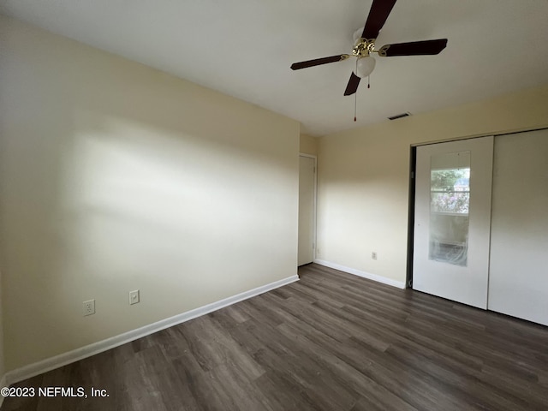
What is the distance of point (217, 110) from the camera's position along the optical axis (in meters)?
2.31

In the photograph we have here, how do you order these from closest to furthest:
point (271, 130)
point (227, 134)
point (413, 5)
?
point (413, 5) < point (227, 134) < point (271, 130)

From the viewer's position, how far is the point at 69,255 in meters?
1.58

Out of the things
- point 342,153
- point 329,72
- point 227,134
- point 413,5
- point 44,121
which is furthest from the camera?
point 342,153

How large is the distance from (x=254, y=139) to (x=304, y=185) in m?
1.53

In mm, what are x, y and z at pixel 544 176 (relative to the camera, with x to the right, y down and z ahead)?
(2789, -296, 2105)

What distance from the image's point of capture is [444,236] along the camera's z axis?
8.84 feet

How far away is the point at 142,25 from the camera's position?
145 centimetres

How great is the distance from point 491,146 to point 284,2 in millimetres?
2740

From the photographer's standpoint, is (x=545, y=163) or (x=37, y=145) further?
(x=545, y=163)

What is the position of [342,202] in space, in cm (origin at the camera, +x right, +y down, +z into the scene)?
(122, -5, 366)

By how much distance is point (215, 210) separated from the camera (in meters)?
2.32

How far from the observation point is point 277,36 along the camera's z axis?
1.52m

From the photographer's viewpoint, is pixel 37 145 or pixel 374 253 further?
pixel 374 253

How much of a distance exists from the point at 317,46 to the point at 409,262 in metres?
2.99

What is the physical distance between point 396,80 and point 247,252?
8.13 ft

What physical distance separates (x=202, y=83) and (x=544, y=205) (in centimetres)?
378

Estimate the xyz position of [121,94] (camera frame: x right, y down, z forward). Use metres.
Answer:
(-1.32, -0.96, 1.76)

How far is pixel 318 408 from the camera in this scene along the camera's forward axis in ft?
4.15

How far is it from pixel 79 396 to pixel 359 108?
3.71 meters

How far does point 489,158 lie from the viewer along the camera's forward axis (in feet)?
7.78

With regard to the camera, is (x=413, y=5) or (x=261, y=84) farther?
(x=261, y=84)

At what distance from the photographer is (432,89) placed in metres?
2.17
